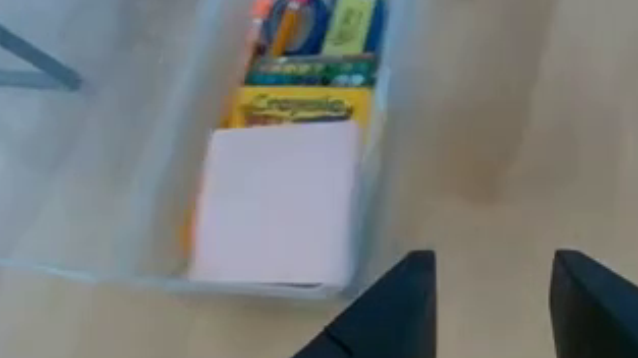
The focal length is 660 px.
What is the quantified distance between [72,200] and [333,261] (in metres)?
0.211

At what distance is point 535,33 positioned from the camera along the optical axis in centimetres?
34.6

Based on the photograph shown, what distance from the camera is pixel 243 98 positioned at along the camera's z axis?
1.159 feet

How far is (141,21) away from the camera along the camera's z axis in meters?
0.488

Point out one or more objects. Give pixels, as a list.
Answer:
- clear plastic box (376, 108)

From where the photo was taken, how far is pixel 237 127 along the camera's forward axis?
34.7 centimetres

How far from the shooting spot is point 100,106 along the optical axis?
464 mm

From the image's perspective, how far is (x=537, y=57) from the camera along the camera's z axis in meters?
0.338

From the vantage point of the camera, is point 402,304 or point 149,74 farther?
point 149,74

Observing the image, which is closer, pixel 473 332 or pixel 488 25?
pixel 473 332

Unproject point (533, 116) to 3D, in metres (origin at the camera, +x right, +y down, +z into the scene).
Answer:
(0.109, -0.032, 0.324)

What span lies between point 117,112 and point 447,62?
22.1 cm

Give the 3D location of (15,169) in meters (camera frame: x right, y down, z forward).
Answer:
(-0.196, -0.006, 0.470)

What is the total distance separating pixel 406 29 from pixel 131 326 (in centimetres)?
22.4

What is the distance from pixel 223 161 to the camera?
33.7 cm

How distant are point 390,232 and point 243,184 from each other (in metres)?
0.075

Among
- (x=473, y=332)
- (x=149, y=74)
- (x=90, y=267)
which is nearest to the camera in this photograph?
(x=473, y=332)

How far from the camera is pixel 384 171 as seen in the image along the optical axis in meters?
0.348
